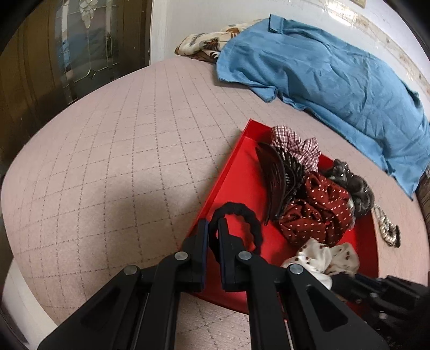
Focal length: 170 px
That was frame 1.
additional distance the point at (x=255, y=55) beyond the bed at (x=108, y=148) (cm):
19.3
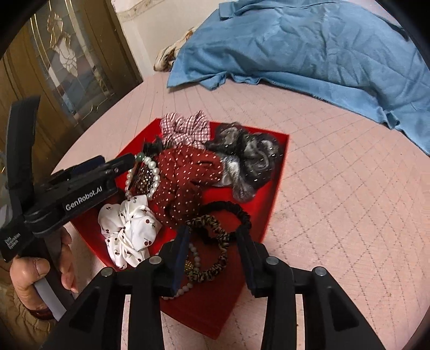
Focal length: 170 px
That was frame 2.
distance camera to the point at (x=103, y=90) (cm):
72.8
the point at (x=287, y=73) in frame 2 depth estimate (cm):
34.4
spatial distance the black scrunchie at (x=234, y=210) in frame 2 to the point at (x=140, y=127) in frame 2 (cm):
30.4
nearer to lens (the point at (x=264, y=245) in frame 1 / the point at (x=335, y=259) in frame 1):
point at (x=335, y=259) in frame 1
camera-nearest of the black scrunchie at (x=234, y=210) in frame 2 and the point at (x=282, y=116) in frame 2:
black scrunchie at (x=234, y=210) in frame 2
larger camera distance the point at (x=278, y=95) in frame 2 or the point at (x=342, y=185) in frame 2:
point at (x=278, y=95) in frame 2
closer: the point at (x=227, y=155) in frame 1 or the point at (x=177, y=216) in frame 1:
point at (x=177, y=216) in frame 1
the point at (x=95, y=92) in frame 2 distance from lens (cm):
69.5
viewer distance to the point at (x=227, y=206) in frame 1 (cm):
14.3
